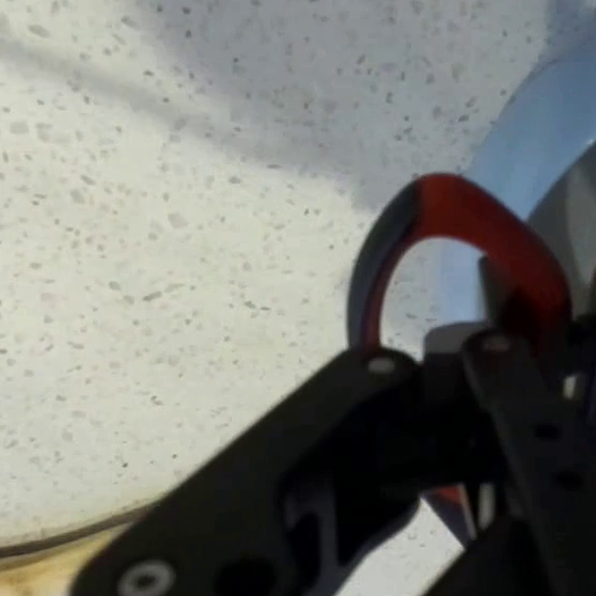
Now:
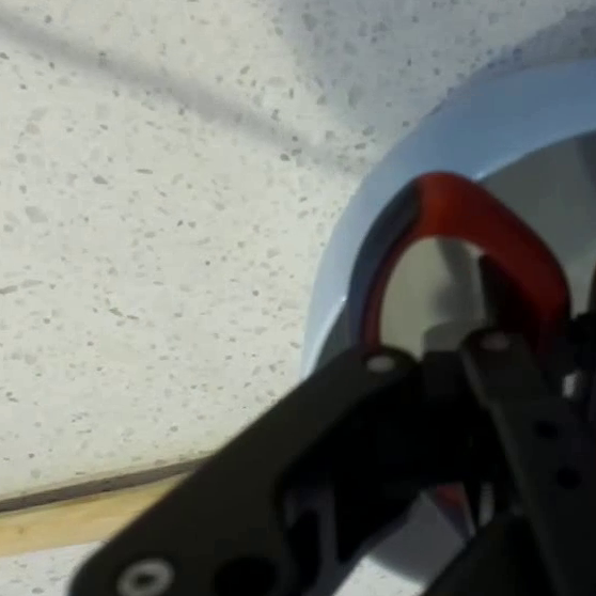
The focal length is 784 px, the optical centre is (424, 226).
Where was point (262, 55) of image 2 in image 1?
[375, 43]
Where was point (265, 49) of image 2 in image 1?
[378, 38]
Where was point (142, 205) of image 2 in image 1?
[271, 199]
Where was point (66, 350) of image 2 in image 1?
[205, 348]
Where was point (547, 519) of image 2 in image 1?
on the gripper
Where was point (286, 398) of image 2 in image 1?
on the gripper
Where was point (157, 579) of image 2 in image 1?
on the gripper
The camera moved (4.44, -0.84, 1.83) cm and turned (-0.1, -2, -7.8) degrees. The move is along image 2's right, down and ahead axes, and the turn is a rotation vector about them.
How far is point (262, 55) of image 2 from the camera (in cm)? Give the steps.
Same point in image 1: (375, 43)
Lens distortion: small
Corrected for the turn = (375, 43) rotated by (0.1, 2, 7.8) degrees = (428, 39)
Shift in x = 428 - 262 = 166 px
Pixels from centre = 428 - 424 = 4 px
Depth = (focal length · move right - pixels from centre · move ahead) / shift = (784 · 4.44 - 4 · 1.83) / 166 = (3480.96 - 7.32) / 166 = 3473.64 / 166 = 20.9 cm
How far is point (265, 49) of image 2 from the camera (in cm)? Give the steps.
Same point in image 1: (378, 38)
Lens distortion: small
Corrected for the turn = (378, 38) rotated by (0.1, 2, 7.8) degrees = (431, 34)
Shift in x = 431 - 265 = 166 px
Pixels from centre = 431 - 424 = 7 px
Depth = (focal length · move right - pixels from centre · move ahead) / shift = (784 · 4.44 - 7 · 1.83) / 166 = (3480.96 - 12.81) / 166 = 3468.15 / 166 = 20.9 cm
